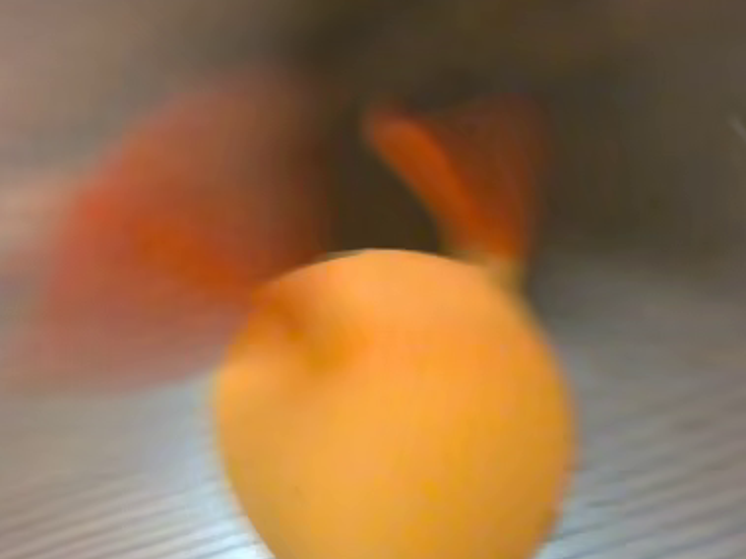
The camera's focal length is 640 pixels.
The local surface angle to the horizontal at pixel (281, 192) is 0 deg.
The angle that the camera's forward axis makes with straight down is 11 deg.
